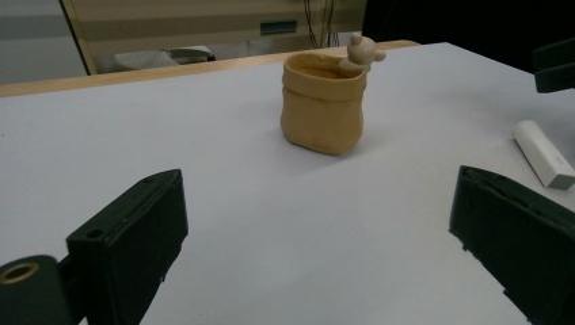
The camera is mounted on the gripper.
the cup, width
The cup is roughly 7 centimetres across.
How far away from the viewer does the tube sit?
From where the picture was taken, the tube is about 29 centimetres away.
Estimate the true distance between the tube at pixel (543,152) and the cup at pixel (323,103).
From the tube to the cup it is 23 centimetres.
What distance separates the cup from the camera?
Seen from the camera, the cup lies at a depth of 26 centimetres.
